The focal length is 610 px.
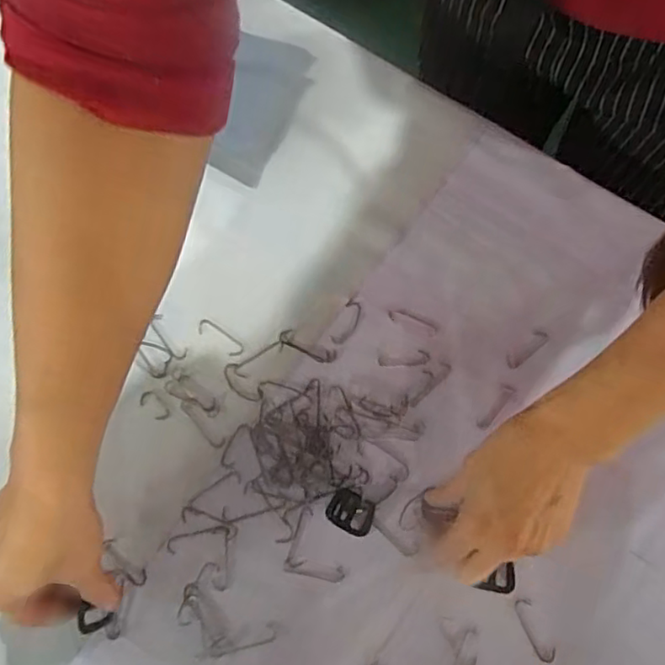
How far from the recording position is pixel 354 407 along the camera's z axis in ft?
1.460

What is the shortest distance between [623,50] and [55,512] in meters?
0.511

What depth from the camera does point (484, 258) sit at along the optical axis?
481 mm

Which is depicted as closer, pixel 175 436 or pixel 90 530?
pixel 90 530

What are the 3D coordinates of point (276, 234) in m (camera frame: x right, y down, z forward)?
(-0.043, -0.077, 0.510)

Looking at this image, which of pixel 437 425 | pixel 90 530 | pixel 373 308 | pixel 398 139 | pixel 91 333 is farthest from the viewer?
pixel 398 139

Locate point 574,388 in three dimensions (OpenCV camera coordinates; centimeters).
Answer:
(13.4, 3.1, 32.1)

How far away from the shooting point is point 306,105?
546mm

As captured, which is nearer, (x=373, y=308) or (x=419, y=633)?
(x=419, y=633)

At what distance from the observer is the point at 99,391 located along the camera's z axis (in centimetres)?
31.7

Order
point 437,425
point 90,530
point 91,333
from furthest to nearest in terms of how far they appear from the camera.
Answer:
point 437,425 → point 90,530 → point 91,333

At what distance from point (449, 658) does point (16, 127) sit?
0.378 meters

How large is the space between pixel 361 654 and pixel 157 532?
162 mm

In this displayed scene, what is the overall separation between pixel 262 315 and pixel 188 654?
0.246 metres

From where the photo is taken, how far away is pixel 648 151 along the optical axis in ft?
1.676

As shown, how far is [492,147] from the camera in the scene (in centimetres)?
52.0

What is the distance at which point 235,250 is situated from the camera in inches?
19.89

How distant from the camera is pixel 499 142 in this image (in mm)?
519

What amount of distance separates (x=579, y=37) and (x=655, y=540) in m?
0.392

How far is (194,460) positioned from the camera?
44.1 centimetres

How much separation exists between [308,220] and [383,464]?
210mm

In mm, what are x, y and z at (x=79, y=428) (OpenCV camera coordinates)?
(-126, 50, 317)

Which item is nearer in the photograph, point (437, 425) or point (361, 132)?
point (437, 425)
